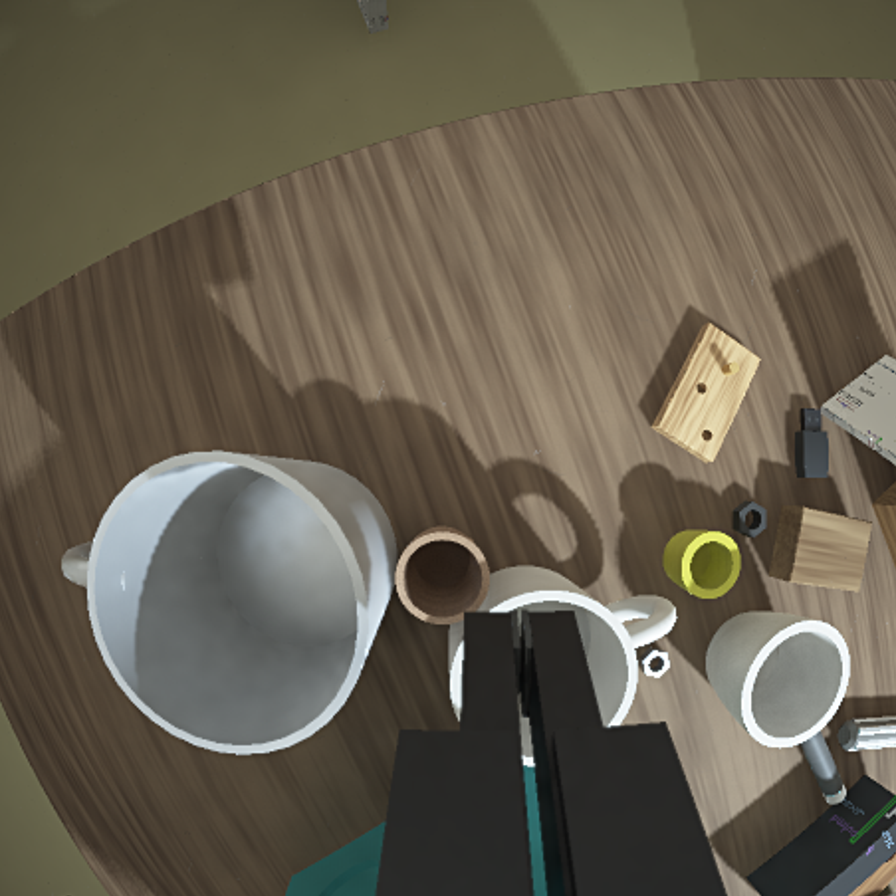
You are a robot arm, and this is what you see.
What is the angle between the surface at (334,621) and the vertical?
90 deg.
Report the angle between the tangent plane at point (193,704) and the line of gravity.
0 deg.
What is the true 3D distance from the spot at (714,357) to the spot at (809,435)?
68 millimetres.
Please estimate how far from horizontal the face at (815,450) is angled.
1 deg.
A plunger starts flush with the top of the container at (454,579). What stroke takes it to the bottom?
49 millimetres.
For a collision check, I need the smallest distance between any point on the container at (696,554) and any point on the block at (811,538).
35 millimetres.
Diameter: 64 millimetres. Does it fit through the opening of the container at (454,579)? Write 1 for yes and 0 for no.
0
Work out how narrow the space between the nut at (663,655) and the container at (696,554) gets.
34 millimetres.
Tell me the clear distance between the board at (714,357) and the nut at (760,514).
29 millimetres.
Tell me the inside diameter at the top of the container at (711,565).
23 millimetres.
